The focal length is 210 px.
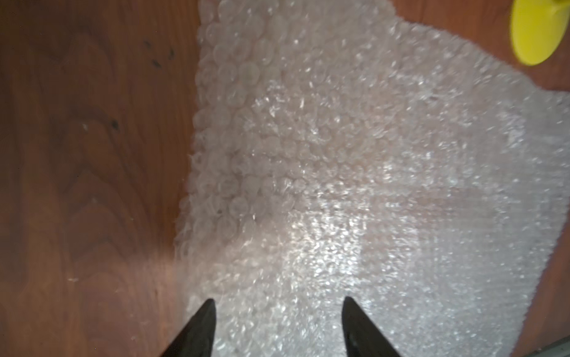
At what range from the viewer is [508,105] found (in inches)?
6.62

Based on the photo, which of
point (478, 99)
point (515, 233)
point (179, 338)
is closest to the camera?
point (179, 338)

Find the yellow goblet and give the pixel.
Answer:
[531,31]

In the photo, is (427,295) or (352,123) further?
(427,295)

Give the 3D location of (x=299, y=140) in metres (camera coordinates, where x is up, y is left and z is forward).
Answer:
(0.020, -0.008, 0.119)

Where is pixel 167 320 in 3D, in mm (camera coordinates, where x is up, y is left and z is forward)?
(-81, 72, 123)

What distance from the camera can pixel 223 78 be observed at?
10.6 centimetres

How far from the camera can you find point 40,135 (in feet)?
0.295

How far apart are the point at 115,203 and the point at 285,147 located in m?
0.092

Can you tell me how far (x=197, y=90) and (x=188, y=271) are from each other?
9.6 centimetres

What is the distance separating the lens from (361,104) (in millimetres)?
125

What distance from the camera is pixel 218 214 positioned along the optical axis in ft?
0.394

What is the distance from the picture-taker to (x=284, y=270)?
138 millimetres

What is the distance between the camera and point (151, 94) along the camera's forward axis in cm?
10.0

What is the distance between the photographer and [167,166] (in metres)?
0.108

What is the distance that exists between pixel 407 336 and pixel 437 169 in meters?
0.141

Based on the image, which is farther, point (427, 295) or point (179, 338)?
point (427, 295)

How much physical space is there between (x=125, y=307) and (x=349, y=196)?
14.6cm
